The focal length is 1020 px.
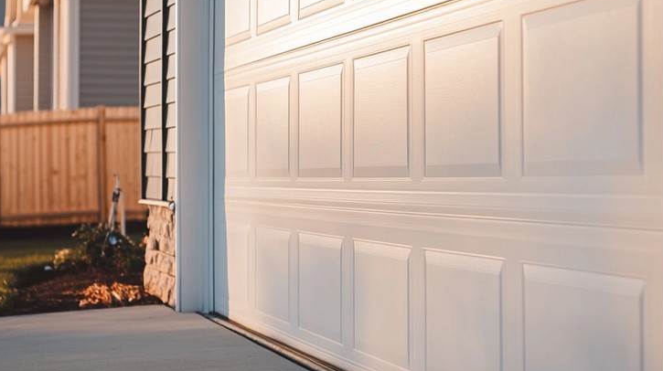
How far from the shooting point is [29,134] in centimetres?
1442

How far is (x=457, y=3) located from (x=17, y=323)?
418 centimetres

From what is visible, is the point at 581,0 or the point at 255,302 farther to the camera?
the point at 255,302

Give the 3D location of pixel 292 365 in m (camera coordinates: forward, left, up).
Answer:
(5.15, 0.20, -0.91)

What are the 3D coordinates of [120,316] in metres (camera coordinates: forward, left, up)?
(6.96, 1.45, -0.90)

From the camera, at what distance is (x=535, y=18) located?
135 inches

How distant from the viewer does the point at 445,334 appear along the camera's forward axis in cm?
398

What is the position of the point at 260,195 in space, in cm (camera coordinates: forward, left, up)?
(611, 43, -6)

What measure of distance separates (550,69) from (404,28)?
1064mm

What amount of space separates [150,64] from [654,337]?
5693mm

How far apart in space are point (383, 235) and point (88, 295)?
13.1 ft

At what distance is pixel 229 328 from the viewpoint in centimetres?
638

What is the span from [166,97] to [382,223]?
132 inches

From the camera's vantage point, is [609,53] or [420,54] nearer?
[609,53]

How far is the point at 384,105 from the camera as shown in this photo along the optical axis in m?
4.48

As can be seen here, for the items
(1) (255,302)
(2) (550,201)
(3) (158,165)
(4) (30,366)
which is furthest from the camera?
(3) (158,165)

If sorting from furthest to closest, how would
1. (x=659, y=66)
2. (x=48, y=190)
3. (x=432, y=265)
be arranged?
1. (x=48, y=190)
2. (x=432, y=265)
3. (x=659, y=66)

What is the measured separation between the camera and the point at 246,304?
6400mm

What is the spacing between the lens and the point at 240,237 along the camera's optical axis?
649 centimetres

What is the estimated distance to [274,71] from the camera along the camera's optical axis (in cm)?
583

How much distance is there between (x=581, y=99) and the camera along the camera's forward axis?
3174 mm

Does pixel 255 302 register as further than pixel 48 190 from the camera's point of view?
No

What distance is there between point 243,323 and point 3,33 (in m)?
17.8
